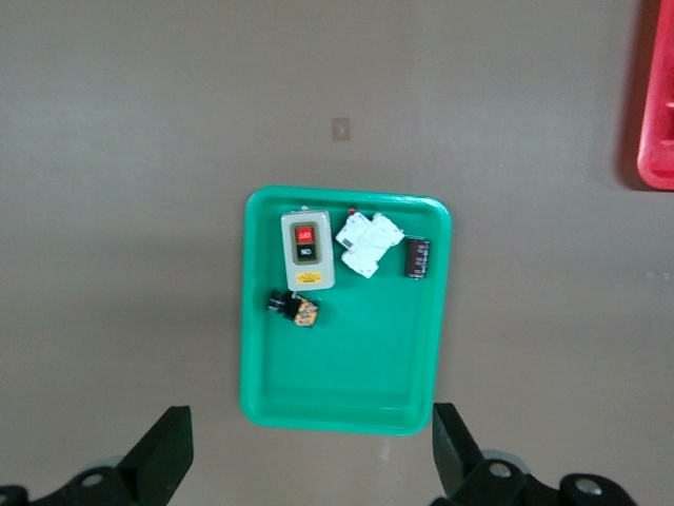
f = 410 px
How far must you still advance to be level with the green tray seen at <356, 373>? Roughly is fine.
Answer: 41 centimeters
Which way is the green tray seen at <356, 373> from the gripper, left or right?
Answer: right
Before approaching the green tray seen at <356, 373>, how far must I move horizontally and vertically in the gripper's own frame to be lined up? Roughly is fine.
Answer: right: 3 centimeters, down: 14 centimeters
